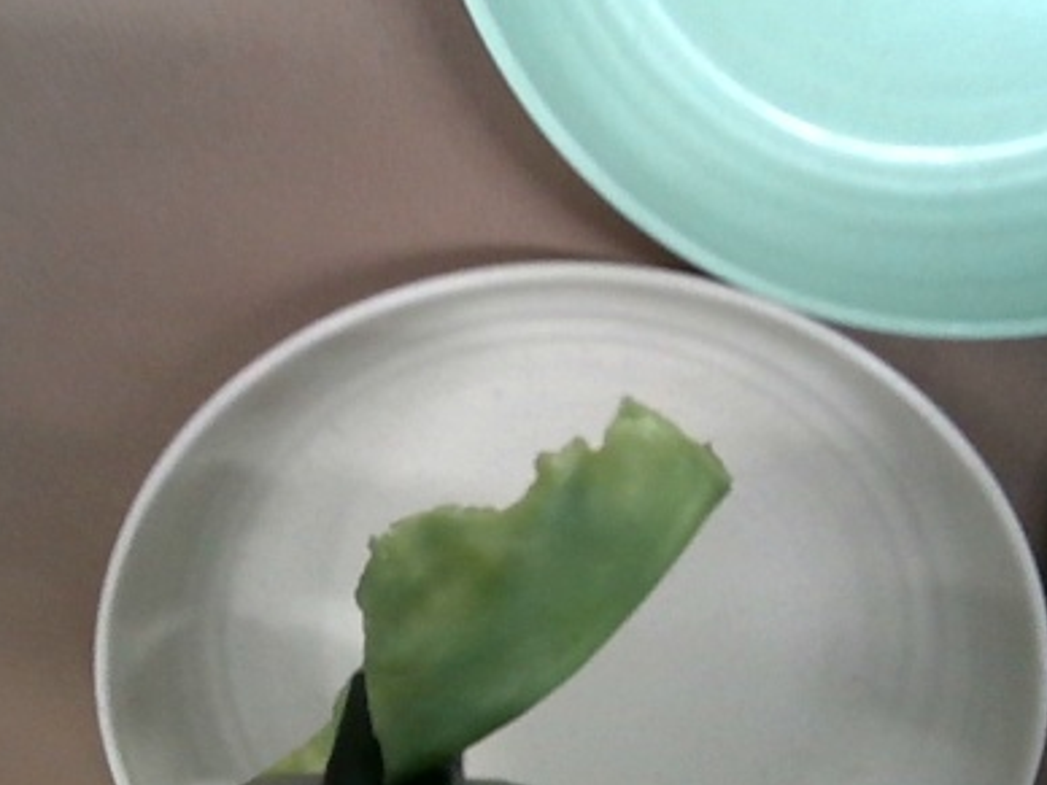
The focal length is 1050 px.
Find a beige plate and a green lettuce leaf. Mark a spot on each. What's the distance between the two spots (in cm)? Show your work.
Beige plate: at (843, 659), depth ≈ 22.5 cm
Green lettuce leaf: at (532, 584), depth ≈ 13.9 cm
Gap in the image plane ≈ 8.0 cm
Depth gap = 22.5 − 13.9 = 8.6 cm
Straight-line distance = √(gap in the image plane² + depth gap²) = √(8.0² + 8.6²) = 11.7 cm
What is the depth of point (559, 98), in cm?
17.6
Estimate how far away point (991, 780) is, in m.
0.217
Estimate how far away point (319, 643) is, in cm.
23.6
